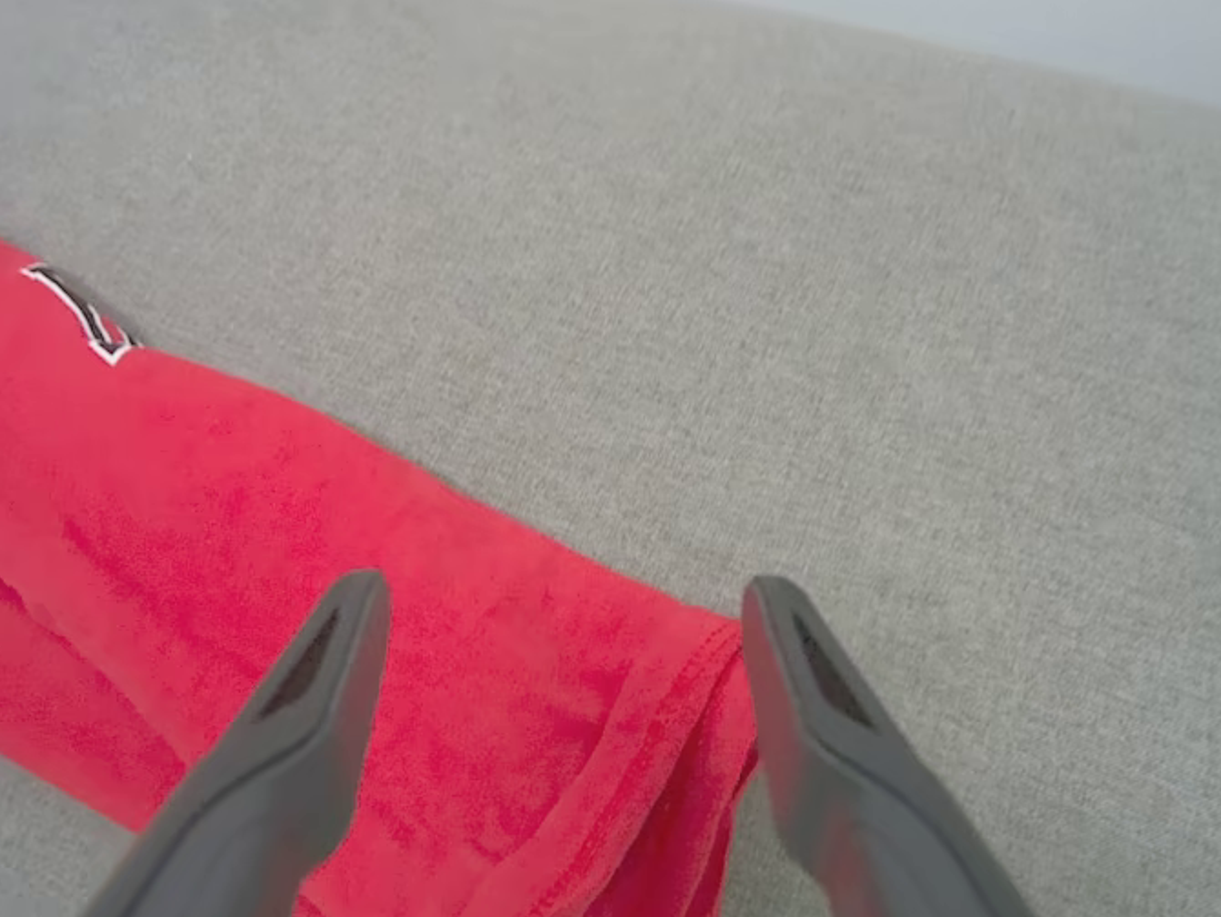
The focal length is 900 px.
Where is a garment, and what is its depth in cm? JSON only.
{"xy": [170, 516], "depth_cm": 24.2}
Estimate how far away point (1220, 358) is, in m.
0.269
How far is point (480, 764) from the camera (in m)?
0.211
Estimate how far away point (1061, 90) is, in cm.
35.4
